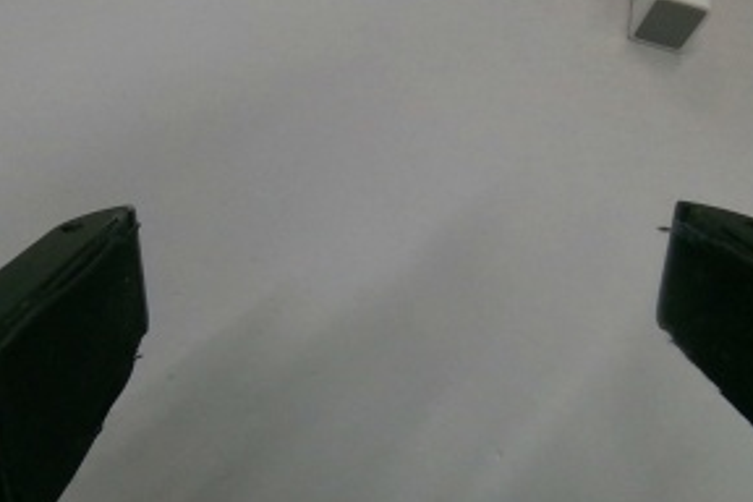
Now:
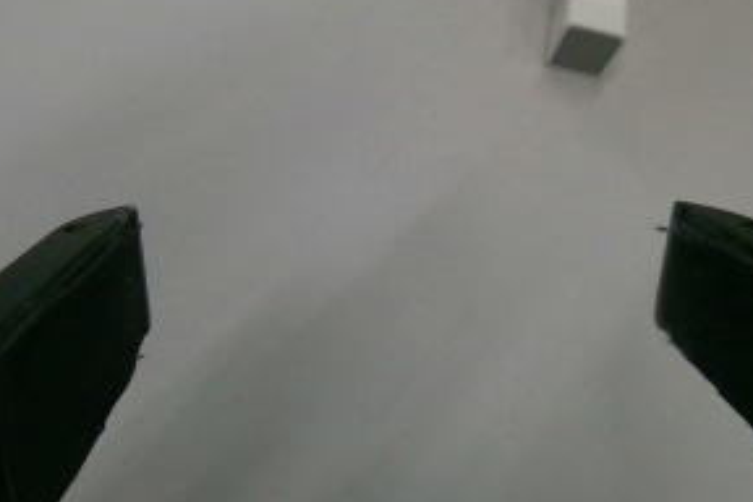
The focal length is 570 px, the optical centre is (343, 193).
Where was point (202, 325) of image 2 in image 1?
[321, 229]
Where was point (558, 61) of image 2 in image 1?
[641, 35]
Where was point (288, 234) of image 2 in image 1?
[398, 160]
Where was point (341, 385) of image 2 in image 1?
[452, 290]
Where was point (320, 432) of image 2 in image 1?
[434, 328]
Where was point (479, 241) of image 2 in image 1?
[575, 179]
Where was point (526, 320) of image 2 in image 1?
[623, 248]
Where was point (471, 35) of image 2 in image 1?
[558, 10]
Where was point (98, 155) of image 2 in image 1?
[221, 84]
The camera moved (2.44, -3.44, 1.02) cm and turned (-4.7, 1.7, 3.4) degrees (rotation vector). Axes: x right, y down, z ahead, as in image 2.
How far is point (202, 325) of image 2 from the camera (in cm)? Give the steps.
Same point in image 1: (321, 229)
Lens distortion: small
Corrected for the turn = (321, 229) rotated by (4.7, -1.7, -3.4) degrees = (305, 184)
Disparity in y = 184 - 325 = -141 px
Pixels from centre = 184 - 193 = -9 px
Depth = (focal length * move down - pixels from centre * move ahead) / disparity = (570 * (-3.44) - (-9) * 1.02) / (-141) = (-1960.8 - (-9.18)) / (-141) = -1951.62 / (-141) = 13.8 cm
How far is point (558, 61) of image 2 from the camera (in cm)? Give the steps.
Same point in image 1: (641, 35)
Lens distortion: small
Corrected for the turn = (641, 35) rotated by (4.7, -1.7, -3.4) degrees = (616, -31)
Disparity in y = -31 - 61 = -92 px
Pixels from centre = -31 - 193 = -224 px
Depth = (focal length * move down - pixels from centre * move ahead) / disparity = (570 * (-3.44) - (-224) * 1.02) / (-92) = (-1960.8 - (-228.48)) / (-92) = -1732.32 / (-92) = 18.8 cm
